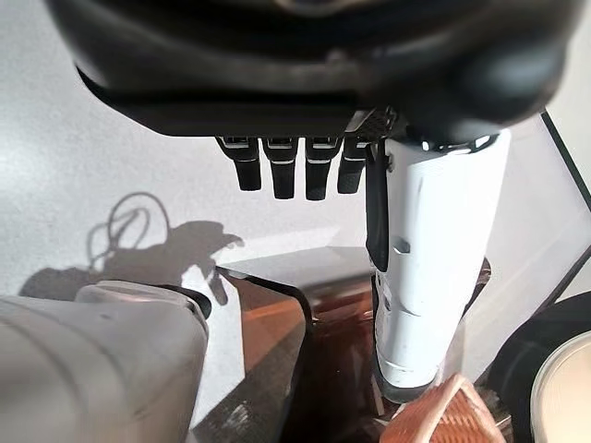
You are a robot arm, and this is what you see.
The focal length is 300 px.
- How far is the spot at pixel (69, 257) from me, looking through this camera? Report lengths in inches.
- Roughly 18.6 inches.
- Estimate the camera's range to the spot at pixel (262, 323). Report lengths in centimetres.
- Roughly 59.2 centimetres.
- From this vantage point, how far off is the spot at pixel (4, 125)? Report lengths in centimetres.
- Roughly 47.0 centimetres.
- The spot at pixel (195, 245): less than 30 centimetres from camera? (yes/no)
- No.
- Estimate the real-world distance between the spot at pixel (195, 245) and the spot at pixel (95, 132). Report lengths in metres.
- Roughly 0.265 metres.
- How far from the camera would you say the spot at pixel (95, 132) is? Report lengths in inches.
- Roughly 20.8 inches.
